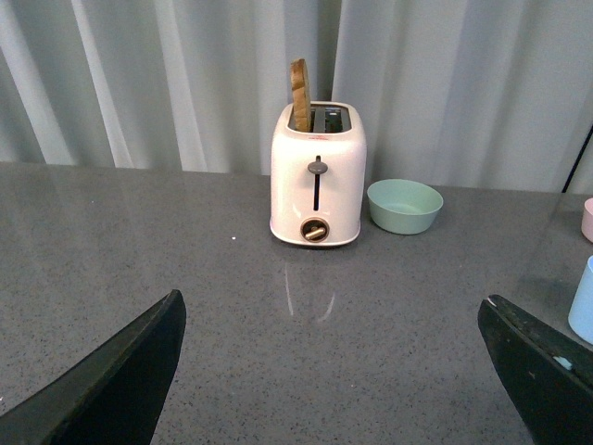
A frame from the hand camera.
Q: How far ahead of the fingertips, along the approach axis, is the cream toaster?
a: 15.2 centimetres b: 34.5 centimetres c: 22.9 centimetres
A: b: 34.5 centimetres
